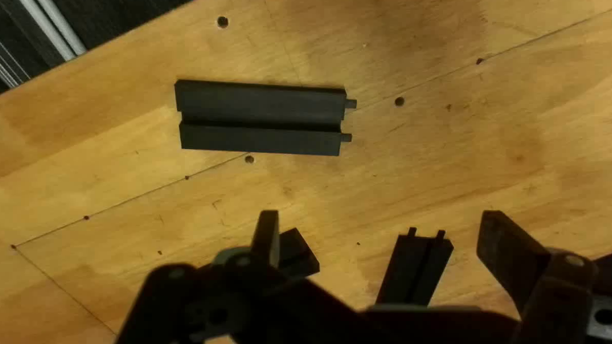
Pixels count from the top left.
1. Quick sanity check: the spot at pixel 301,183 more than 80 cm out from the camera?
no
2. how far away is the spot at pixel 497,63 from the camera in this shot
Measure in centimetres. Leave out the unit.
34
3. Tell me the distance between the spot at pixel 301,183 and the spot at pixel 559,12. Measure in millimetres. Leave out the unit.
280
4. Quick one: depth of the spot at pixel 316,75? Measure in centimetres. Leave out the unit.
34
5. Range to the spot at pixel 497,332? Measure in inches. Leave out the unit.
3
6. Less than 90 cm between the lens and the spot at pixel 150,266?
yes
